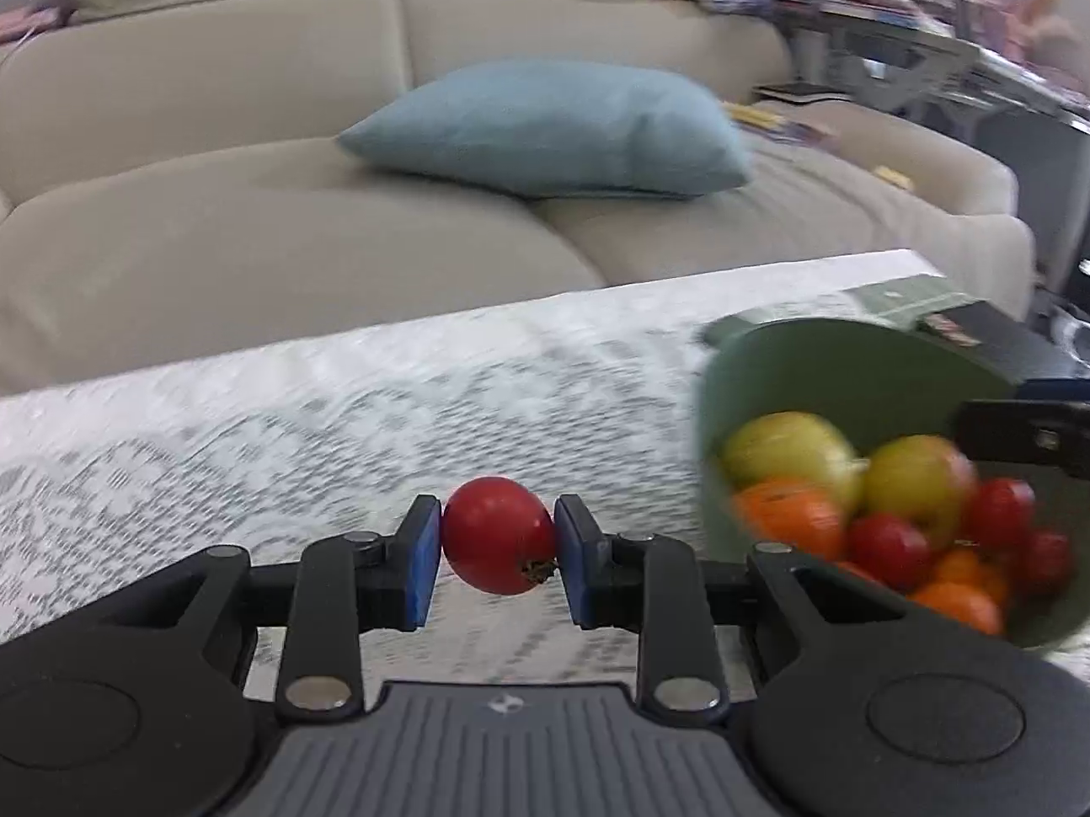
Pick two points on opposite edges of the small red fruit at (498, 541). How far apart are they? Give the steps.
True size ~ 2.9 cm
Edge pixels: (498, 477), (498, 595)
Size in the image = 595 - 477 = 118 px
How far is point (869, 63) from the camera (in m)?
1.359
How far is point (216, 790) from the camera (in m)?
0.043
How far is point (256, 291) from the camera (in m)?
0.466
